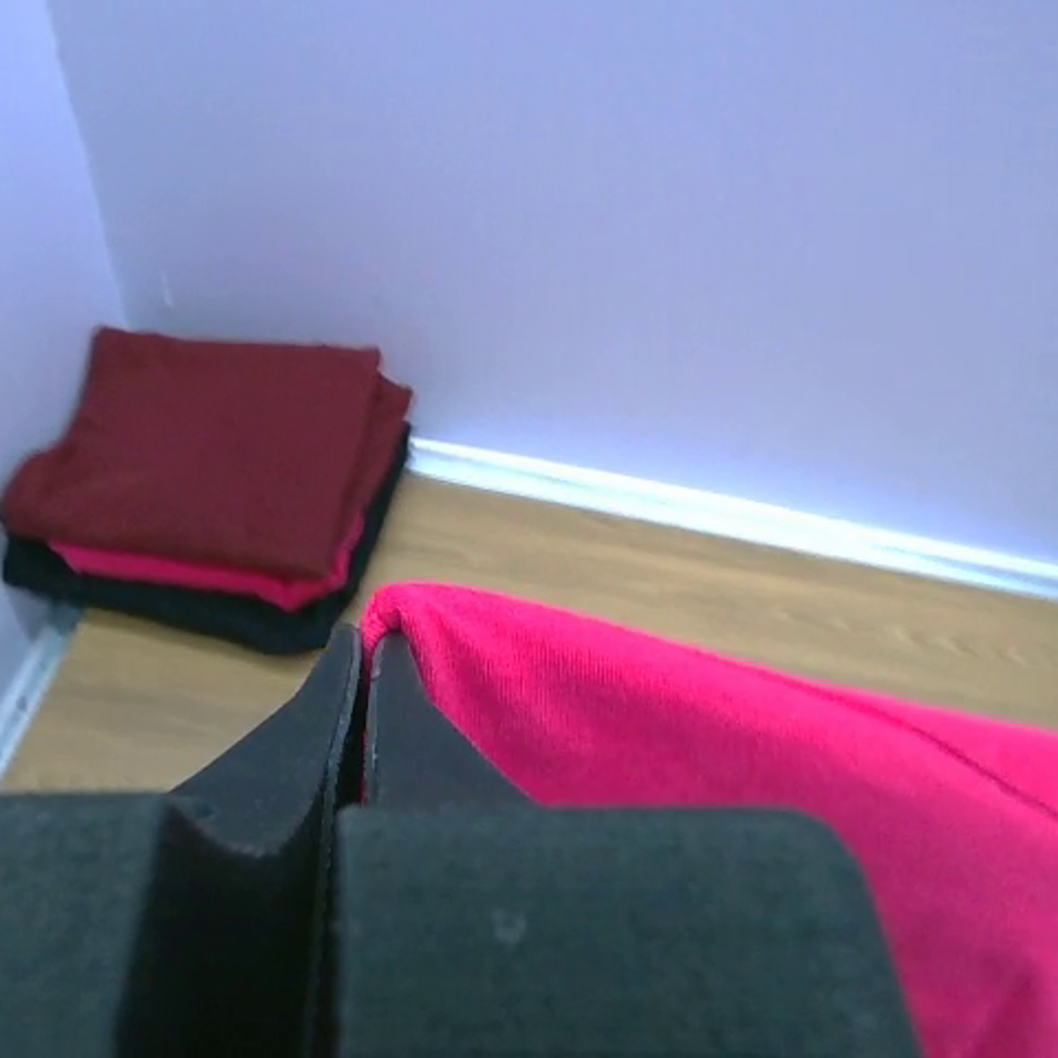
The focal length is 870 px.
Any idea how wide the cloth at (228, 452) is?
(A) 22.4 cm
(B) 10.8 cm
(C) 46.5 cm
(A)
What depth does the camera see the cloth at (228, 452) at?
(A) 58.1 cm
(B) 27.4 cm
(A)
